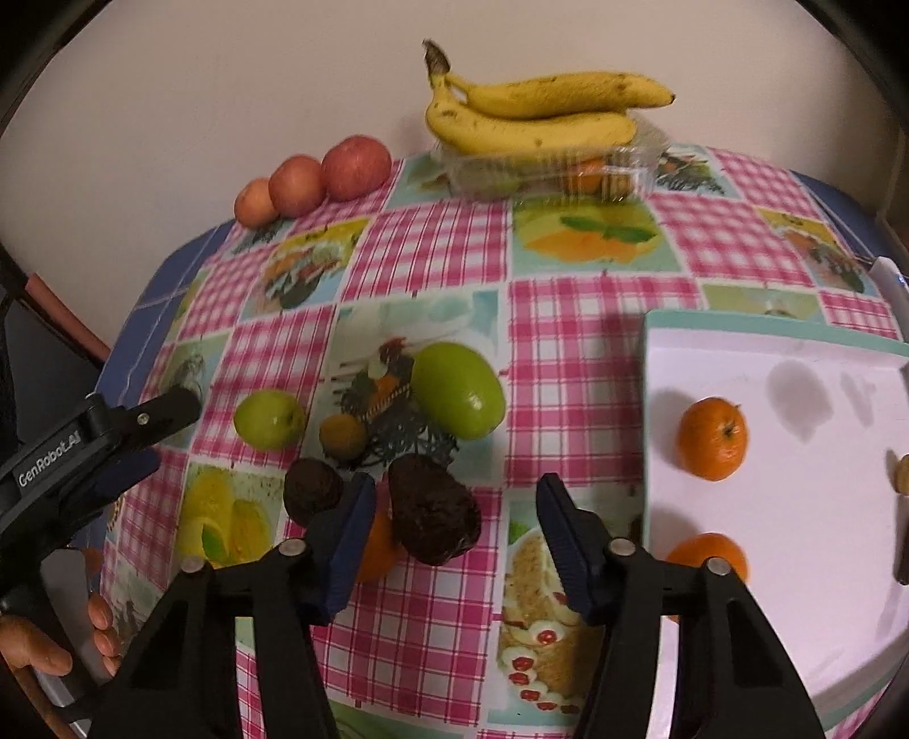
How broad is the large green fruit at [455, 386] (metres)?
around 0.049 metres
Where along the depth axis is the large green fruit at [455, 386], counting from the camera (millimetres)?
around 152 millimetres
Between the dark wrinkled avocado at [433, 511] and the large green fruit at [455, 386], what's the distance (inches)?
around 2.1 inches
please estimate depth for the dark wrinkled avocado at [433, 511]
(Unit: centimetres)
around 13.2 centimetres
